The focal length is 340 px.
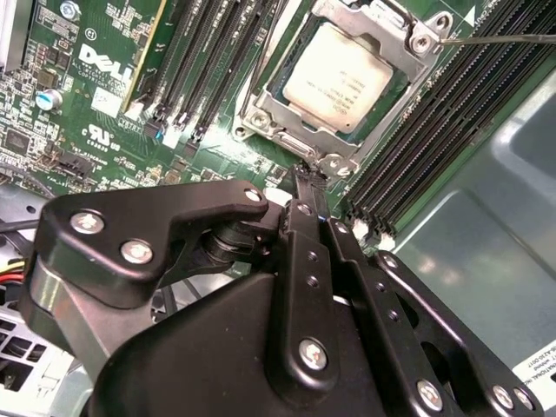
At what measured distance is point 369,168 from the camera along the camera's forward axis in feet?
0.637

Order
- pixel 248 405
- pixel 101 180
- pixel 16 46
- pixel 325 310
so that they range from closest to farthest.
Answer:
pixel 248 405 < pixel 325 310 < pixel 16 46 < pixel 101 180

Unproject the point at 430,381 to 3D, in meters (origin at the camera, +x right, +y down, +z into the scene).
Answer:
(0.032, 0.036, 0.071)

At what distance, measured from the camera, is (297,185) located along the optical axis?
0.148 meters

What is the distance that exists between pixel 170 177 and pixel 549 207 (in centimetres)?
18.4

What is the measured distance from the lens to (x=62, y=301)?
2.66 inches

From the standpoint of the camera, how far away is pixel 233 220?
0.348 ft

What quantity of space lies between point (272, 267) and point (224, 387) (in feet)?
0.155

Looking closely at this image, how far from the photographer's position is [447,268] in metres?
0.177

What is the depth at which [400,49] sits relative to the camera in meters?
0.155

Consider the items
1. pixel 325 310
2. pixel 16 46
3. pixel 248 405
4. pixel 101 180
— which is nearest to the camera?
pixel 248 405

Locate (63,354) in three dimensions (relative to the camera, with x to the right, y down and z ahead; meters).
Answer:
(-0.127, 0.088, 0.203)

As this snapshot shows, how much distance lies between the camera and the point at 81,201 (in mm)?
74

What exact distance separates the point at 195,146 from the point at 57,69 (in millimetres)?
75

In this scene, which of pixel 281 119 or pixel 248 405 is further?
pixel 281 119

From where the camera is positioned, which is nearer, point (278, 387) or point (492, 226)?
point (278, 387)

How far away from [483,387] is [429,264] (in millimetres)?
115

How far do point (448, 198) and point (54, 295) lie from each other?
19.6 cm

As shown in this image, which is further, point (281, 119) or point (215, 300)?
point (281, 119)

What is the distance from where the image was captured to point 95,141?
0.186 m

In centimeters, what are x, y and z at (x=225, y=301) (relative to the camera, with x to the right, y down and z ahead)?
(-1.1, 2.0, 7.4)

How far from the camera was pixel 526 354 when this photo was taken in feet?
0.414

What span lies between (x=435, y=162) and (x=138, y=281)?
0.177 metres
